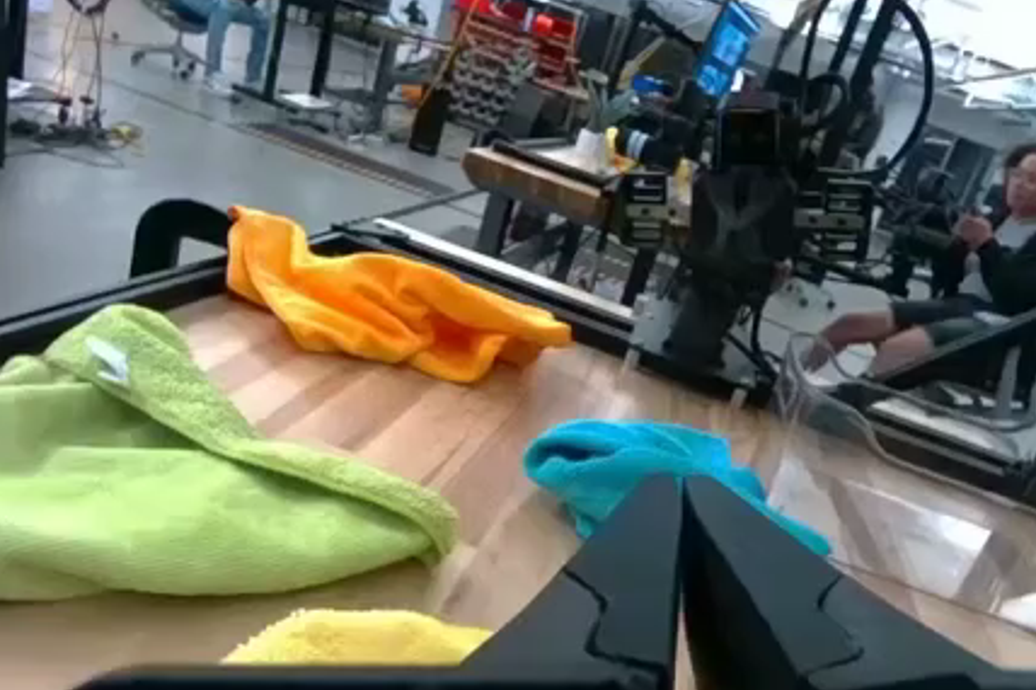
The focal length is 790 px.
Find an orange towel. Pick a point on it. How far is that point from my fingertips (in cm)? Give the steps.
Where the fingertips would meet: at (692, 513), depth: about 11.0 cm
Orange towel: at (369, 306), depth: about 56.7 cm
Ahead = object depth - fingertip depth = 56.7 - 11.0 = 45.7 cm
Right of the fingertips: about -19.2 cm
Down from the fingertips: about -7.0 cm
Total distance = sqrt(ahead^2 + right^2 + down^2) = sqrt(45.7^2 + (-19.2)^2 + (-7.0)^2) = 50.1 cm
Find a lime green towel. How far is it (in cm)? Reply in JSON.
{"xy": [73, 478], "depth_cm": 32.7}
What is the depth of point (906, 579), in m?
0.519
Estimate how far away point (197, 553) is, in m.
0.309
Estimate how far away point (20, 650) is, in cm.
26.7
